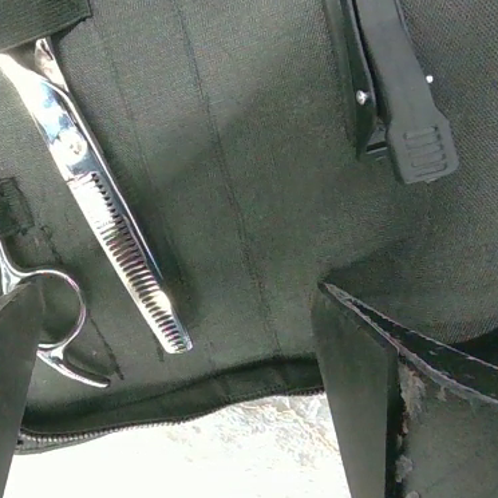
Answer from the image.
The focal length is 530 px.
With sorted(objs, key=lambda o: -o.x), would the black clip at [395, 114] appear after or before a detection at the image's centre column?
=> before
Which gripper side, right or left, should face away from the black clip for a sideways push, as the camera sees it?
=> left
